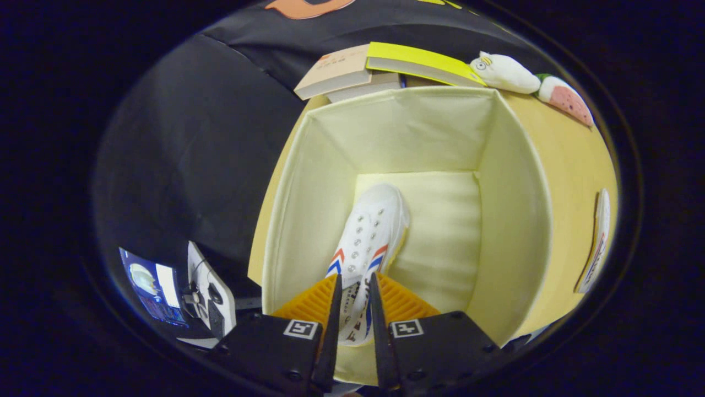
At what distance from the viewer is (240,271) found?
67.8 centimetres

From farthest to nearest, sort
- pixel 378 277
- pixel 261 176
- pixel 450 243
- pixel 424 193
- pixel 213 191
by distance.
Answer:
pixel 261 176, pixel 213 191, pixel 424 193, pixel 450 243, pixel 378 277

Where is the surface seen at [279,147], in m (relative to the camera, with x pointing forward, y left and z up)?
(0.734, 0.364, 0.295)

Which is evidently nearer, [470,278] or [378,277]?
[378,277]

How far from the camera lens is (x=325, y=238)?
7.16 inches

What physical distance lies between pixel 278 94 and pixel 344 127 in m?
0.75

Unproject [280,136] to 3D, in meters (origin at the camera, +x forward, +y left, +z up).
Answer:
(0.716, 0.360, 0.353)

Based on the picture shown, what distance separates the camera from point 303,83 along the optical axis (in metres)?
0.28

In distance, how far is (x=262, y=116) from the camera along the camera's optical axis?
1.988 ft

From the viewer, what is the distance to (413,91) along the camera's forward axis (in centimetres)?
10.8

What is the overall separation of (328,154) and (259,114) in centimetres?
68.1

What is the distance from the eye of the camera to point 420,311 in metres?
0.08

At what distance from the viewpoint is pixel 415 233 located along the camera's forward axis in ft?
0.74

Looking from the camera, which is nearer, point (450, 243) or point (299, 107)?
point (450, 243)

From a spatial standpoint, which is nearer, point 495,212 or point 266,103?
point 495,212

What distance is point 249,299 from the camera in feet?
2.23

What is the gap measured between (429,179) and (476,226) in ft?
0.33

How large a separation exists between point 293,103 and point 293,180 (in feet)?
2.69

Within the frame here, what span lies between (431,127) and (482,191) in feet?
0.39

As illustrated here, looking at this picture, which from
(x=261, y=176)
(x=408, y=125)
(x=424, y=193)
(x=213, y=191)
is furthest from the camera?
(x=261, y=176)

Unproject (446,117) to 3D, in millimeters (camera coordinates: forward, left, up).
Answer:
(129, -81, 89)

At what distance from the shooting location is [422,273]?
0.652ft

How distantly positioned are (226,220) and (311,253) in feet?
2.25
